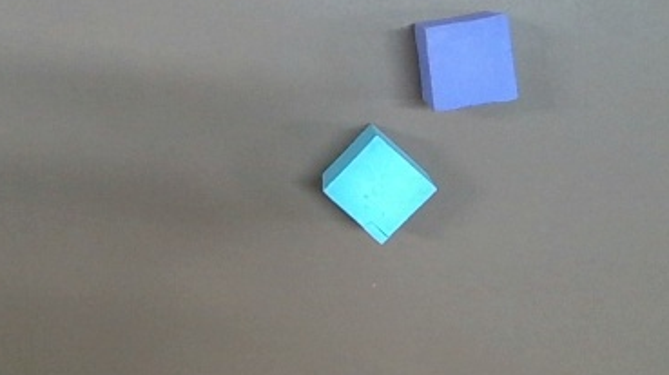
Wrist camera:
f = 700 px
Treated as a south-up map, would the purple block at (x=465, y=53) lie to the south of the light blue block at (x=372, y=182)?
yes
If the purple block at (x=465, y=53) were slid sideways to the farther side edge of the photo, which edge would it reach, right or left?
left
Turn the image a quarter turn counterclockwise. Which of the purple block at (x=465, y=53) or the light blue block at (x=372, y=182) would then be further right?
the light blue block
